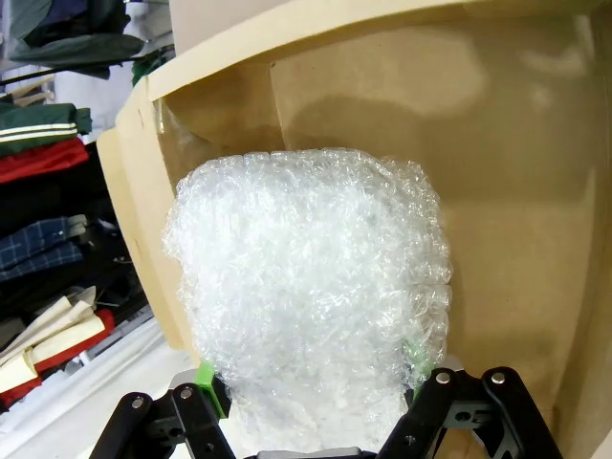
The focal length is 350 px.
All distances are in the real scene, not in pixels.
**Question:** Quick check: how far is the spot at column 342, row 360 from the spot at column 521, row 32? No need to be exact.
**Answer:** about 154 mm

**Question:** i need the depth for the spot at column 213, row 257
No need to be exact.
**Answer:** about 101 mm

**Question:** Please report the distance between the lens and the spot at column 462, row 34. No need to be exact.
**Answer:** about 130 mm

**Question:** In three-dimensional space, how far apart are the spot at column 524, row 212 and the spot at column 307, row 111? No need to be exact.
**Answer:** about 129 mm

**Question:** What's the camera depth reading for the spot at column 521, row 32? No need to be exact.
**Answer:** about 114 mm

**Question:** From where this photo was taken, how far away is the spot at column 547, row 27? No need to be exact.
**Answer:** about 106 mm

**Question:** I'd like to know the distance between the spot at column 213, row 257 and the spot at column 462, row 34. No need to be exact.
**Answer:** about 142 mm

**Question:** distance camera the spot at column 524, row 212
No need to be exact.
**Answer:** about 148 mm

